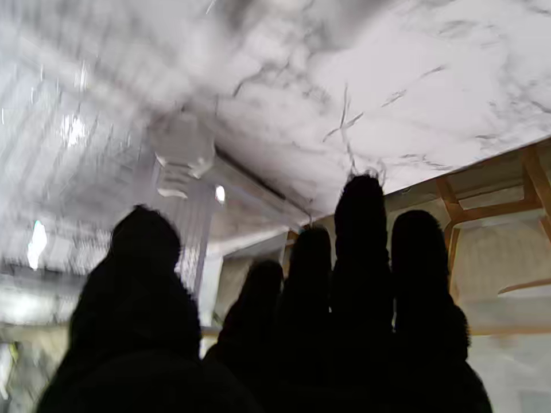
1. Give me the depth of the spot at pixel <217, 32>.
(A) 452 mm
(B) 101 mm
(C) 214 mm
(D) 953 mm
C
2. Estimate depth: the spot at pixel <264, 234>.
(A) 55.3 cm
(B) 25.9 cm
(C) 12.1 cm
A
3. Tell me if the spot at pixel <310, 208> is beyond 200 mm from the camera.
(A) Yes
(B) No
A
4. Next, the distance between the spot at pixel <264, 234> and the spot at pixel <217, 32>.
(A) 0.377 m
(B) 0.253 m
A
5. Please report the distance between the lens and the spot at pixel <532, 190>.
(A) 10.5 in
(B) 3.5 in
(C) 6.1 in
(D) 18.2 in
D
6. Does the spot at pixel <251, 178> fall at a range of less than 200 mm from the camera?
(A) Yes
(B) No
B
